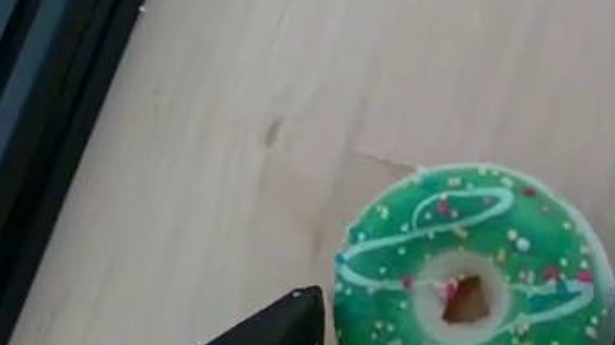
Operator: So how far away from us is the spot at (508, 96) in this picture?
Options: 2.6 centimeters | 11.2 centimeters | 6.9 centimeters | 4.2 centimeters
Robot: 11.2 centimeters
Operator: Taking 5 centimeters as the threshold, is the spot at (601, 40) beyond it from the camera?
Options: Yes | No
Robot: Yes
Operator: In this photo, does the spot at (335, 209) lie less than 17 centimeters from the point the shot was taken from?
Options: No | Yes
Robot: Yes
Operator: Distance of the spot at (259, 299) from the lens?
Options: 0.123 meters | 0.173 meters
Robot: 0.123 meters
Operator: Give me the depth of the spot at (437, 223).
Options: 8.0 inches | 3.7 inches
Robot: 3.7 inches
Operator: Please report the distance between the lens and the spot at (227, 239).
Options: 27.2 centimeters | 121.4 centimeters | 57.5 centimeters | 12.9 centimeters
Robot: 12.9 centimeters
